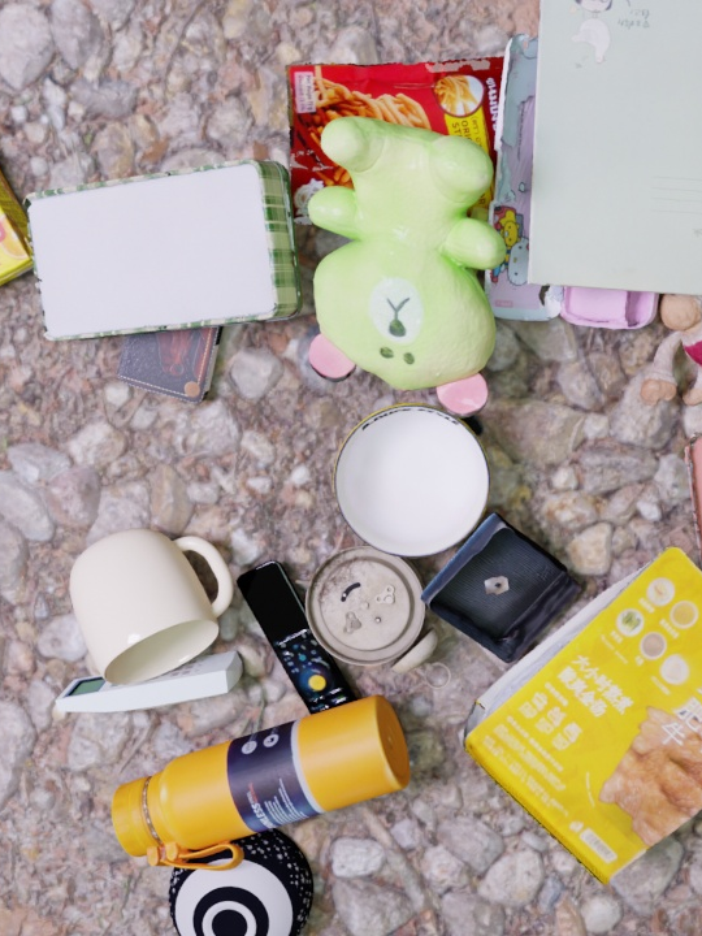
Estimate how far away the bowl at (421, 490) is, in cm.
91.4
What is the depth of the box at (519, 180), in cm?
88.1
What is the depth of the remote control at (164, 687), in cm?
95.6
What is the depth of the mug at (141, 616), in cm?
91.9
